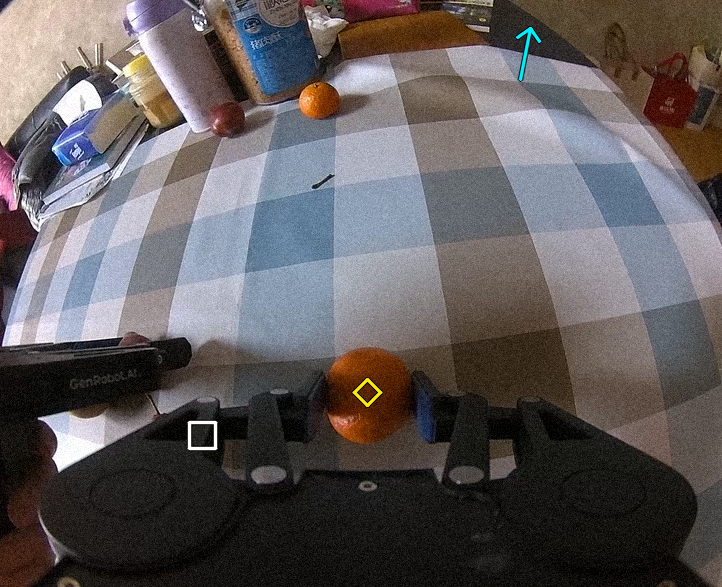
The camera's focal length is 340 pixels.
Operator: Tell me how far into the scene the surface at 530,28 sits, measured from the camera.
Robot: About 348 mm
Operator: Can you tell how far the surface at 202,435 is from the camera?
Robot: About 67 mm
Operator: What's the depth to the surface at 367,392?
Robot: About 122 mm
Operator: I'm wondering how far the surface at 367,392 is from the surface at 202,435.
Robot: About 67 mm
